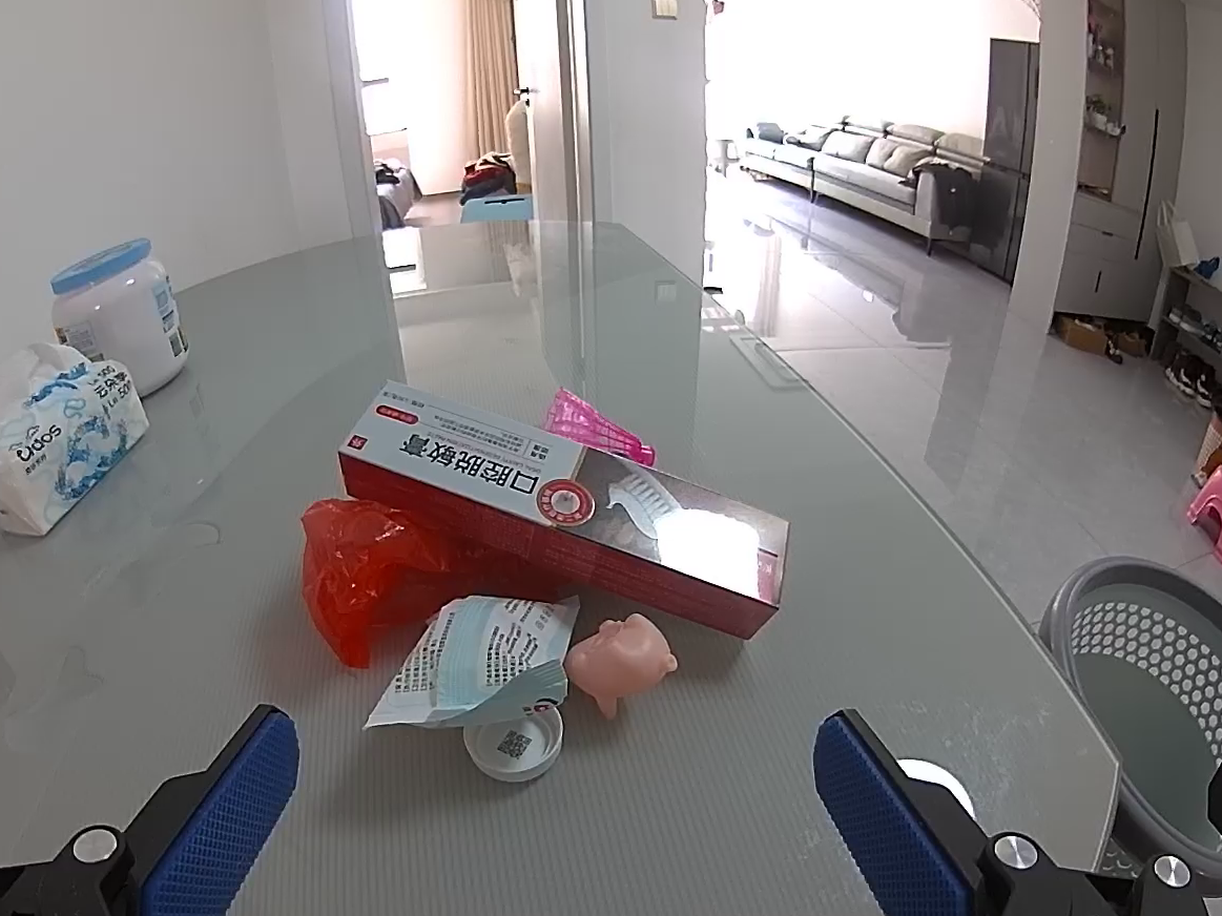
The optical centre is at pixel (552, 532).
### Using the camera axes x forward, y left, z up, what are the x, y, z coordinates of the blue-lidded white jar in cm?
(50.6, 44.0, 21.7)

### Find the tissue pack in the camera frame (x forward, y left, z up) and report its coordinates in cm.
(39.4, 39.4, 7.3)

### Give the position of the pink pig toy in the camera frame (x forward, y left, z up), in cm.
(24.9, -2.5, -5.3)

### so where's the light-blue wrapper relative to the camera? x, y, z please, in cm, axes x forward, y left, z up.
(22.5, 2.8, -4.8)

